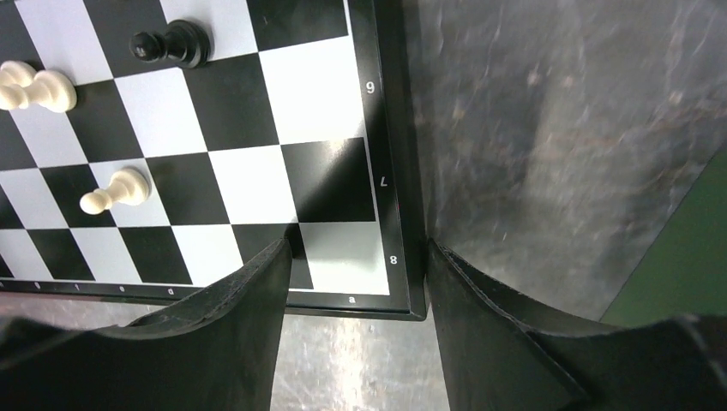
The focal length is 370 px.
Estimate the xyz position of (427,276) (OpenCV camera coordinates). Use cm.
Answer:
(2.6, 2.8, 14.6)

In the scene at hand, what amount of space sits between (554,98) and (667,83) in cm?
3.1

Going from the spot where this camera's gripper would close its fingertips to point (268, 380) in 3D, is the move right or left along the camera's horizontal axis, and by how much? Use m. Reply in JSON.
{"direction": "left", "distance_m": 0.027}

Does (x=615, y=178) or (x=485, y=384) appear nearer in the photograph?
(x=485, y=384)

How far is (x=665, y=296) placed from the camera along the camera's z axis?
0.14m

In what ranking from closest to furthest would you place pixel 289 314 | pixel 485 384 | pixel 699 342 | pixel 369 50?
pixel 699 342, pixel 485 384, pixel 369 50, pixel 289 314

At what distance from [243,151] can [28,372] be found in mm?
111

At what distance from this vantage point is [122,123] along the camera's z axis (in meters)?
0.15

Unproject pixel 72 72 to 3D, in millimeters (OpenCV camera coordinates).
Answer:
(-115, -53, 145)

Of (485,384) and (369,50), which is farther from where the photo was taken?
(369,50)

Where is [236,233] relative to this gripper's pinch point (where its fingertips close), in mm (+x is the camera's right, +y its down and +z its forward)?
(-51, -6, 8)

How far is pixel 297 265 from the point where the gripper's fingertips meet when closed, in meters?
0.03

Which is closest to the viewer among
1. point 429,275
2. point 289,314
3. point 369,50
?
point 369,50

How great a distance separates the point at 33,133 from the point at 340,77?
0.15 meters

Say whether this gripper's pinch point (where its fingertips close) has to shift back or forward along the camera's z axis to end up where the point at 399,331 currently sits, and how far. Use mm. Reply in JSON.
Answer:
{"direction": "forward", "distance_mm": 27}

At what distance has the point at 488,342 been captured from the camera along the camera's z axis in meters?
0.08

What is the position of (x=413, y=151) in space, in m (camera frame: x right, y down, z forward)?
(0.019, -0.020, 0.136)

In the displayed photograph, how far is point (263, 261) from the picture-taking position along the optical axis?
0.12 meters

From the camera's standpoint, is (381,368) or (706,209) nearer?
(706,209)

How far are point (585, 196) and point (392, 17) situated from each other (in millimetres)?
90

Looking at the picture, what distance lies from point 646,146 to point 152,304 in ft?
0.75

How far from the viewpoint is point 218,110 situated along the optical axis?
136mm

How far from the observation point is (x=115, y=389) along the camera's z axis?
0.160 ft

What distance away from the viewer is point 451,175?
0.14m

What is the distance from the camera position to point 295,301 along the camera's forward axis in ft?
0.54

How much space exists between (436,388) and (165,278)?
0.477ft

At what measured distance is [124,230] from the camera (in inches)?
6.80
